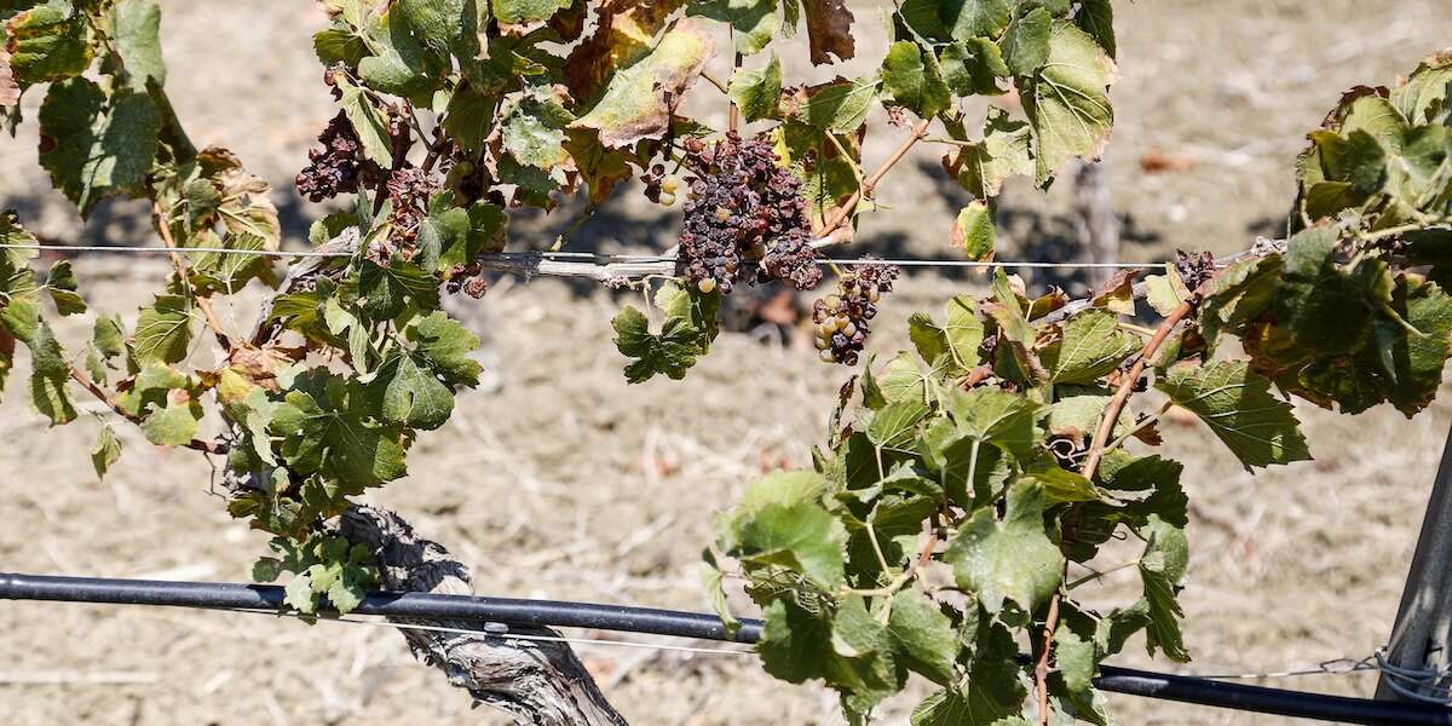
Q: In this image, is the withered grape cluster at (743, 217) narrower than 200 millimetres? Answer yes or no.
A: Yes
Q: How long does the green grape leaf at (1069, 101) measure from end to end?
A: 102 millimetres
Q: Compute the depth of the green grape leaf at (1069, 101) in camera coordinates.
A: 1208 millimetres
